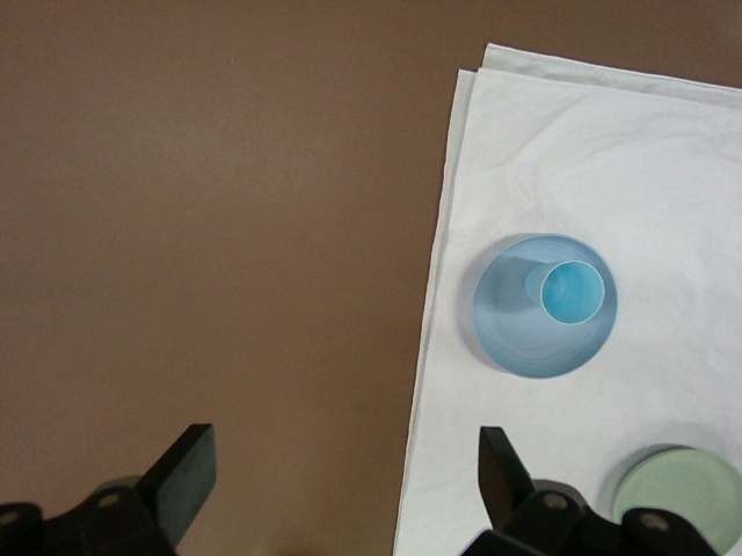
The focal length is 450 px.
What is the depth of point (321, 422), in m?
0.64
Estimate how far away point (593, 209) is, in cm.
59.6
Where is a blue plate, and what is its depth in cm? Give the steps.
Location: (531, 346)
Endpoints: (473, 305), (616, 305)
Span in pixels = 616 − 473 = 143 px
True span ≈ 19.4 cm
Distance from the camera = focal length × true span / span in pixels = 450 × 19.4 / 143 = 61.0 cm
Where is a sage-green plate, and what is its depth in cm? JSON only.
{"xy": [686, 481], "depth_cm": 66.1}
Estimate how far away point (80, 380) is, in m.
0.63
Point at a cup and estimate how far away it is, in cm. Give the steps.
Location: (568, 290)
Endpoints: (525, 292), (604, 292)
Span in pixels = 604 − 525 = 79 px
True span ≈ 9.4 cm
Distance from the camera = focal length × true span / span in pixels = 450 × 9.4 / 79 = 53.5 cm
